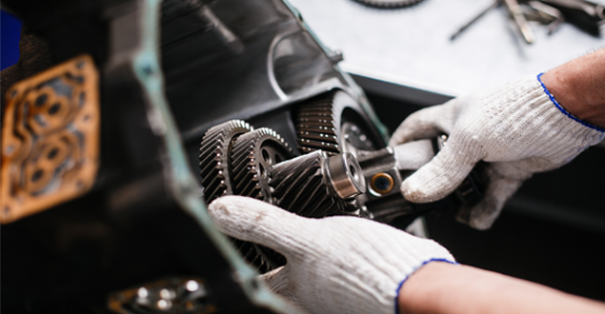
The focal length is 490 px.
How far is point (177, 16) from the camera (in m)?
0.431
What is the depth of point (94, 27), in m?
0.257
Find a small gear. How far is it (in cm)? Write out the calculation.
Position in the image: (255, 181)
Edges: (255, 131), (263, 272)
Apparent span = √((263 − 255)² + (272 − 131)²) = 141 px
True span ≈ 11.5 cm
Depth = focal length × true span / apparent span = 490 × 11.5 / 141 = 40.0 cm
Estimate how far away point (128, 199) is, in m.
0.242
